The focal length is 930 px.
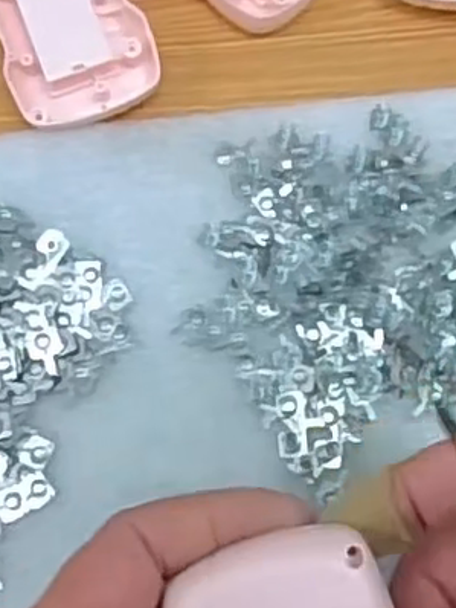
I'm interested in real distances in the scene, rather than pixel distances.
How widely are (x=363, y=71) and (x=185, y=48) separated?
71 mm

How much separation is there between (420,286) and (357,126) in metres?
0.067

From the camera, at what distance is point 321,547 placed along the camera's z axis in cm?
21.9

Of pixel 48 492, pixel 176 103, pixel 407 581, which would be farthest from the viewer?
pixel 176 103

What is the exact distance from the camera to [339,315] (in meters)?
0.309

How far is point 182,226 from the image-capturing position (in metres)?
0.325

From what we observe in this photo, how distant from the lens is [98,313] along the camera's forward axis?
30.9cm

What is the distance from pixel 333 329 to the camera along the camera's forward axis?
0.308 meters

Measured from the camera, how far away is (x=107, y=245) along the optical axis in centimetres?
32.2

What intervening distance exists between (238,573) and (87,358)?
0.363 ft

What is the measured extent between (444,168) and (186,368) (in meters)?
0.119

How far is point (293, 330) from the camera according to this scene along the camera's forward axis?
1.012 feet

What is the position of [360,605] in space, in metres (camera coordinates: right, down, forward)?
(0.030, 0.068, 0.212)

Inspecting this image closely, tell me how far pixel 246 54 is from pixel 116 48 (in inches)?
2.16

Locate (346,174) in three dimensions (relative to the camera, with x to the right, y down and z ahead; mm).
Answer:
(43, -46, 331)

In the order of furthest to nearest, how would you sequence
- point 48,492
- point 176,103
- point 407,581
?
point 176,103 > point 48,492 > point 407,581

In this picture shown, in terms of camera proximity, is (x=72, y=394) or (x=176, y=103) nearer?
(x=72, y=394)

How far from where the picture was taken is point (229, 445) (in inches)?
11.66

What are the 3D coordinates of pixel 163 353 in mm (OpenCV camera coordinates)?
(-21, 16, 308)

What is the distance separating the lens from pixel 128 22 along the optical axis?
342mm

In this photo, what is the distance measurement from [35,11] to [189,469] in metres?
0.177

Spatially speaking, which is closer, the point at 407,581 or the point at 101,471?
the point at 407,581
